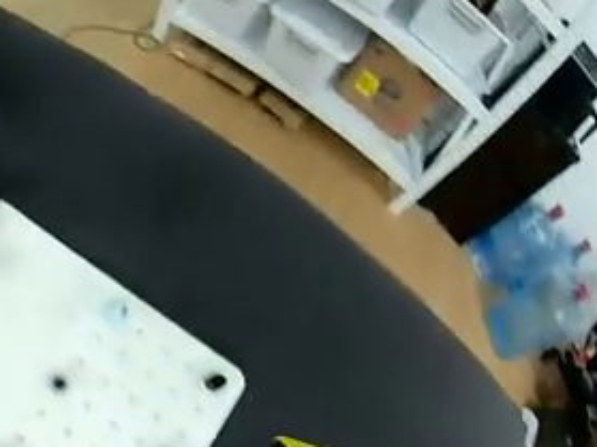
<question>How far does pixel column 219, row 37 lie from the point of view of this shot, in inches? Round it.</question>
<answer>Roughly 62in.</answer>
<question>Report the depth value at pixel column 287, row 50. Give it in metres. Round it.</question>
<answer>Its depth is about 1.53m.</answer>
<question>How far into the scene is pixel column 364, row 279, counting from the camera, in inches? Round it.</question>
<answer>Looks like 16in.</answer>
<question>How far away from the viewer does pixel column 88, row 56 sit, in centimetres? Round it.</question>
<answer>Maybe 39cm.</answer>
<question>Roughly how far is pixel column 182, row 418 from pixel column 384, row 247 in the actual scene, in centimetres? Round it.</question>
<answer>Straight line: 145cm.</answer>
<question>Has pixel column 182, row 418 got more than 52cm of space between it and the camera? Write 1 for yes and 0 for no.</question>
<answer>0</answer>
